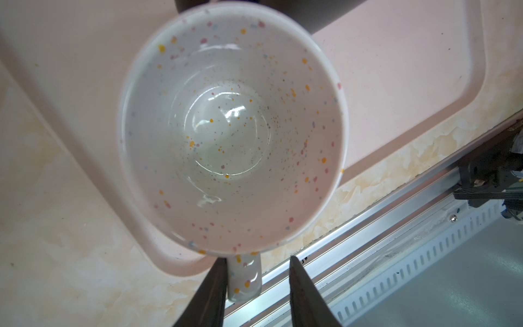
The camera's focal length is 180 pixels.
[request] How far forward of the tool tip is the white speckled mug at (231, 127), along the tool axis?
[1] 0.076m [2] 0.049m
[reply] [1] 0.076m
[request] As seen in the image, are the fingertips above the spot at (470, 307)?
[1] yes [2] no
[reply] [1] yes
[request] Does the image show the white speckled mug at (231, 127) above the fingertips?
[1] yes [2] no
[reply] [1] yes
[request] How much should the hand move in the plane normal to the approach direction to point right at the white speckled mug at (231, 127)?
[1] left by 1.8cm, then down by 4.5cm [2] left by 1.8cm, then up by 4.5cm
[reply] [2] left by 1.8cm, then up by 4.5cm
